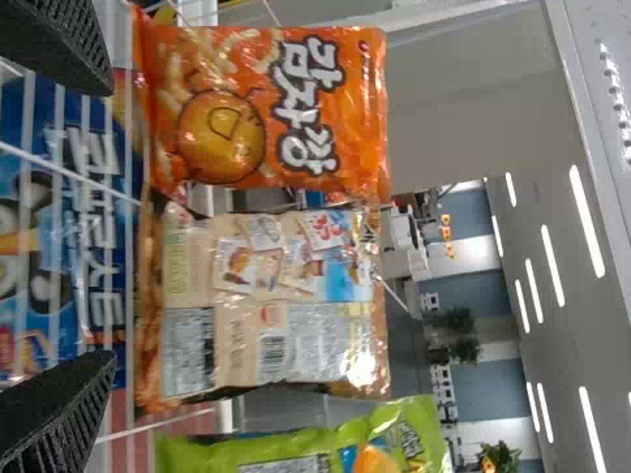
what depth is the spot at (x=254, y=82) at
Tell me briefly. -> 16.5 inches, roughly.
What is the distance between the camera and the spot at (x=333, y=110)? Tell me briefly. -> 17.4 inches.
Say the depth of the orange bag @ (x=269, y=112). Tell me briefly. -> Somewhere near 16.6 inches.
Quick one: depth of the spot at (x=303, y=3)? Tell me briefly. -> The depth is 74.1 inches.
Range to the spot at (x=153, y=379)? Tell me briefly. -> Around 13.7 inches.
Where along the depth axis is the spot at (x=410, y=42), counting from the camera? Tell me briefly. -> Estimated at 66.0 inches.
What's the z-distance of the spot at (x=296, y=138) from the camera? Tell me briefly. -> The spot at (x=296, y=138) sits about 16.9 inches away.
